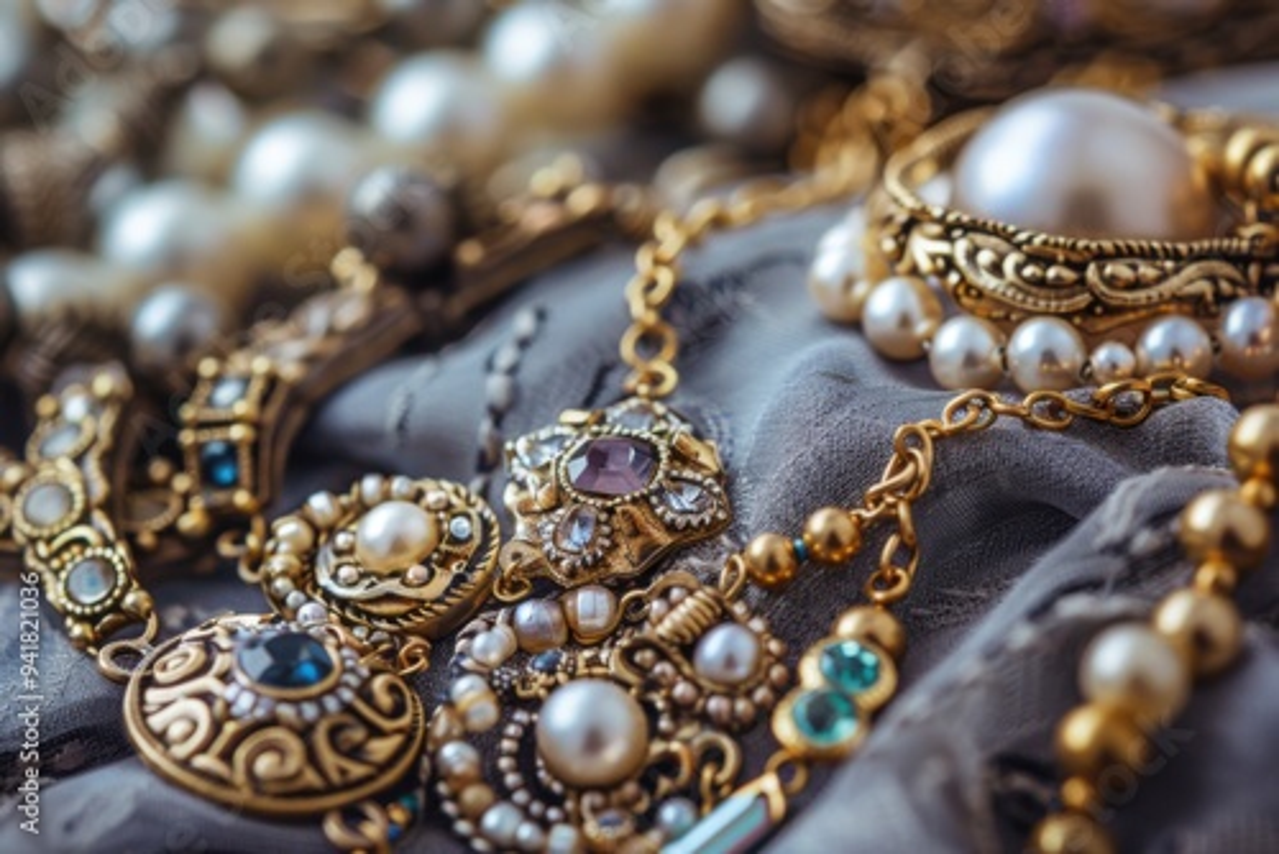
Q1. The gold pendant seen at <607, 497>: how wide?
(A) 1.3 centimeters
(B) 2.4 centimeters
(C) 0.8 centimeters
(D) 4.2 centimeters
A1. B

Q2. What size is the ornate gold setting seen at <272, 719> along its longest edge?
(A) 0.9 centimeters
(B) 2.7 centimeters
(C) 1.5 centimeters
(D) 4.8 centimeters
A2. B

